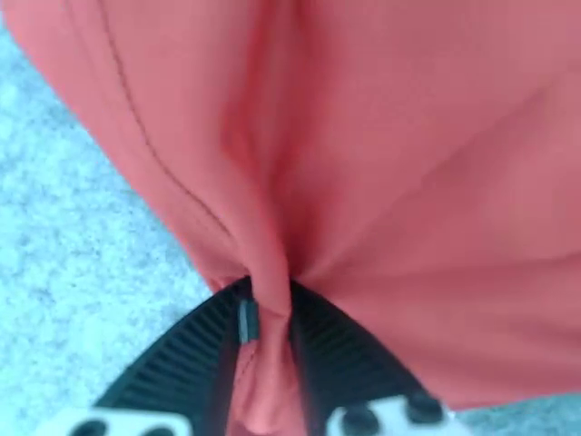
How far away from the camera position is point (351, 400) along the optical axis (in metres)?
0.083

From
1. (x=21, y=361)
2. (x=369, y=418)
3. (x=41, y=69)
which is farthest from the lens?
(x=21, y=361)

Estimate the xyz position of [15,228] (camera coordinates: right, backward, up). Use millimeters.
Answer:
(-76, -114, -3)

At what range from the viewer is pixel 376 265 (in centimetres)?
11.7

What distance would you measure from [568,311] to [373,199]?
0.220 ft

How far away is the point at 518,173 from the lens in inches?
4.24

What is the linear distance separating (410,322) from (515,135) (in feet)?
0.193

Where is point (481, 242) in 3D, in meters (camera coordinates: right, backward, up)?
(0.054, -0.114, -0.006)

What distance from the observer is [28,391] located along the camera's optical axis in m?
0.138

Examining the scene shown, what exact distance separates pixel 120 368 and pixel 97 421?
66mm

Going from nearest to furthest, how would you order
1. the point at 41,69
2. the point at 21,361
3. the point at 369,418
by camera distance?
the point at 369,418, the point at 41,69, the point at 21,361

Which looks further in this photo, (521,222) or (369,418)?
(521,222)

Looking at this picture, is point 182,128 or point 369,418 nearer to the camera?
point 369,418

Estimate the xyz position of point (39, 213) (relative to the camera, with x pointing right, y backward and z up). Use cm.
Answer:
(-6.8, -11.3, 0.2)

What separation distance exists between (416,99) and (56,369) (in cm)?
13.7

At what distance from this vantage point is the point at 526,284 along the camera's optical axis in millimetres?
118

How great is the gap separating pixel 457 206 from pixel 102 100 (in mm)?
94

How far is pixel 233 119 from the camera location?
0.330 feet

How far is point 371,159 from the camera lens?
106 mm

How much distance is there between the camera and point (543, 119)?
10.3 centimetres

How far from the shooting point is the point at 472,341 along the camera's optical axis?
0.124m

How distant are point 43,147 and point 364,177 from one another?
3.27 inches

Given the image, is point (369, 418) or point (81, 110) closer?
point (369, 418)
